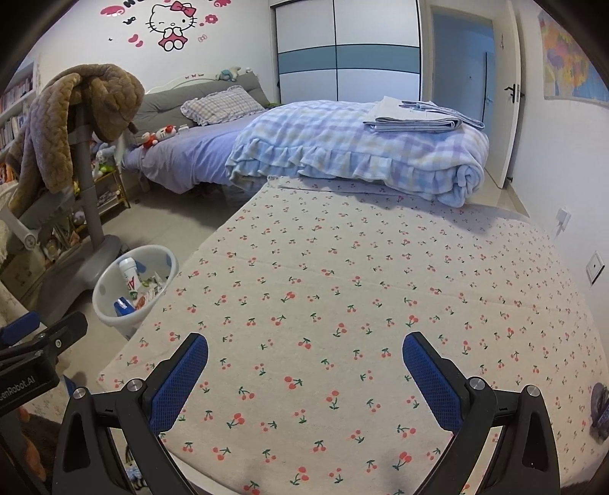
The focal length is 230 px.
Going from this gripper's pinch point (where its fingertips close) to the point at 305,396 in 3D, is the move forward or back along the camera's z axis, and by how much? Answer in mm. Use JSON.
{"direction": "forward", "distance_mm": 64}

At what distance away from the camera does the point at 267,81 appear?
2.102 m

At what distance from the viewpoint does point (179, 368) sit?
3.09 inches

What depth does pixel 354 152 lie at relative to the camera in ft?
1.456

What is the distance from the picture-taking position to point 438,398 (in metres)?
0.068

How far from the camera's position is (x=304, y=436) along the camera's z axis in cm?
16.3

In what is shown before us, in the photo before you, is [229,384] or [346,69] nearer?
[229,384]

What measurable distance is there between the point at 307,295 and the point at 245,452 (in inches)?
7.53

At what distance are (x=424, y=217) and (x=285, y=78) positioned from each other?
9.292 ft

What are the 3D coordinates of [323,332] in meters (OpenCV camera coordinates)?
(0.019, 0.069, 0.245)

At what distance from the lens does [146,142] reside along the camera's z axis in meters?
1.034

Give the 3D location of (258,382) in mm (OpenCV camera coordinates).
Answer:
(-46, 109, 203)

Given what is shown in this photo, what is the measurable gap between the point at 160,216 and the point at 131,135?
737mm

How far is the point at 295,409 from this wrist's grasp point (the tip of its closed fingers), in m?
0.105

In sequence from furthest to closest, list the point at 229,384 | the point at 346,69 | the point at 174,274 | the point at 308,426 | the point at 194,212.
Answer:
the point at 346,69, the point at 194,212, the point at 174,274, the point at 229,384, the point at 308,426

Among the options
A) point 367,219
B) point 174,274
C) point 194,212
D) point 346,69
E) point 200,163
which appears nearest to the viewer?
point 174,274

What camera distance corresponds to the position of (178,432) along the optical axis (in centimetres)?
15.5

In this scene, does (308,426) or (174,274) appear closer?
(308,426)

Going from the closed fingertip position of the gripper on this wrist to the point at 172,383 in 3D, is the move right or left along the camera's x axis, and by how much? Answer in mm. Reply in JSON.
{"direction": "left", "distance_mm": 52}

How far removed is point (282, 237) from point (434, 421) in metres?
0.331

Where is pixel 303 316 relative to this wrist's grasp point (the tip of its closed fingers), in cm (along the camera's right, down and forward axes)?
(-0.5, 1.8, 13.3)

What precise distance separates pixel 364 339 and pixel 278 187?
41.2 cm

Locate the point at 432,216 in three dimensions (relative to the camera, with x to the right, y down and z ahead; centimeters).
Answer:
(25.4, -10.4, 41.8)

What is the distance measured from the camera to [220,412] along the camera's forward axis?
17.7 cm

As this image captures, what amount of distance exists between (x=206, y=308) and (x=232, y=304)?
3.4 centimetres

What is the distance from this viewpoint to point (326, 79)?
6.329 ft

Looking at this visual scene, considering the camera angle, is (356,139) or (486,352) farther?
(356,139)
